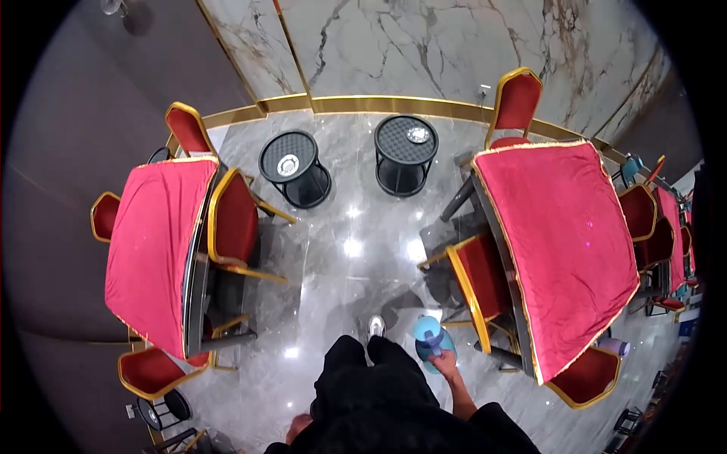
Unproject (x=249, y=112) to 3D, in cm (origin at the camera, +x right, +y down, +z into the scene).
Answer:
(-100.1, -107.0, 189.1)

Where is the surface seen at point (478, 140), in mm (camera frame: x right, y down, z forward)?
(994, -667, 1590)

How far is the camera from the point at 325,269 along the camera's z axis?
1.464 m

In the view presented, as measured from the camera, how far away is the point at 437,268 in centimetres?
141.1

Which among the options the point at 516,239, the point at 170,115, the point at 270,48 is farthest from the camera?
the point at 270,48

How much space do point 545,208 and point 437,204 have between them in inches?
34.24

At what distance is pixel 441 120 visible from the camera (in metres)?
1.637

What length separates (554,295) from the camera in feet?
1.978

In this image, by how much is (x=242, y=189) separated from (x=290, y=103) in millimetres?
1304

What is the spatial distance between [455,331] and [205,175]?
1.632m

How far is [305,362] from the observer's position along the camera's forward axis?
1.263 meters

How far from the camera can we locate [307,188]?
5.281 feet

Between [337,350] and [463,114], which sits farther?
[463,114]

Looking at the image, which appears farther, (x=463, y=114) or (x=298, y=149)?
(x=463, y=114)

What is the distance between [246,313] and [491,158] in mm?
1665

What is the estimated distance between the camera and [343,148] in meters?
1.702

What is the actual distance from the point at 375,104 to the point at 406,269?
1380 mm

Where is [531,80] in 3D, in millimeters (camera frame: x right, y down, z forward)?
(929, -755, 777)

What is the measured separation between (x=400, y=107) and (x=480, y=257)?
4.750ft

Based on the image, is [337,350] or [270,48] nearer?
[337,350]

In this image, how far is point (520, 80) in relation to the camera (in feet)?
2.580

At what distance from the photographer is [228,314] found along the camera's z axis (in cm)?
134.7

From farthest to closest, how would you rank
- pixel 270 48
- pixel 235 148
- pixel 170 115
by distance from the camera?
pixel 235 148, pixel 270 48, pixel 170 115
